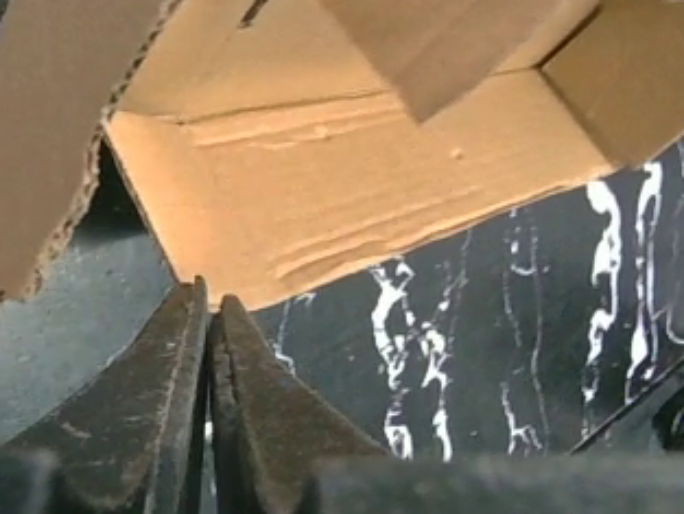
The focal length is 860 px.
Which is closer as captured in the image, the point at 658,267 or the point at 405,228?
the point at 405,228

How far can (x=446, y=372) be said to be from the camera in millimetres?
312

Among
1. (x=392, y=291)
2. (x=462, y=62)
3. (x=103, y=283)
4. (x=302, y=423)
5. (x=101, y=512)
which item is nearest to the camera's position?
(x=101, y=512)

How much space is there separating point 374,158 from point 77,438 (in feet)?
0.51

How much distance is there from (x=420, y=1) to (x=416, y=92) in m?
0.01

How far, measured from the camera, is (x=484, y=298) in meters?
0.32

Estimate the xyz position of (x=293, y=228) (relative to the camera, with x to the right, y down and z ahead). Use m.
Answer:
(-0.011, -0.006, 0.189)

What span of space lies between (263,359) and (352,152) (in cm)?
12.1

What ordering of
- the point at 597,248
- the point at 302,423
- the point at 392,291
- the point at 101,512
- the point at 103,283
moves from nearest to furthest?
the point at 101,512 → the point at 302,423 → the point at 103,283 → the point at 392,291 → the point at 597,248

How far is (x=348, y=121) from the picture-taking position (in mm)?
229

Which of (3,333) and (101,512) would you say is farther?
(3,333)

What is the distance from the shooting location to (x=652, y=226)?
41.3cm

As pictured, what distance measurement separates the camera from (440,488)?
0.03 m

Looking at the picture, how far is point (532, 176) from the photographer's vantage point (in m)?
0.27

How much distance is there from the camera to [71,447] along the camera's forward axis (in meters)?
0.08

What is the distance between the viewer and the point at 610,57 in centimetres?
29.5

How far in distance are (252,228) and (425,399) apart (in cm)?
14.4

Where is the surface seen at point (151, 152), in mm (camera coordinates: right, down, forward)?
(-39, -22, 174)

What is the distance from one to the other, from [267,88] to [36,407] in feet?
0.30

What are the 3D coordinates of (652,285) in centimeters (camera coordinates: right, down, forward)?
(14.2, 1.2, 42.2)

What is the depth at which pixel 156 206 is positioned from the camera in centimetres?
16.4

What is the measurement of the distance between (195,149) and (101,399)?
10.2cm

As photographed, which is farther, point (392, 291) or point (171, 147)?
point (392, 291)
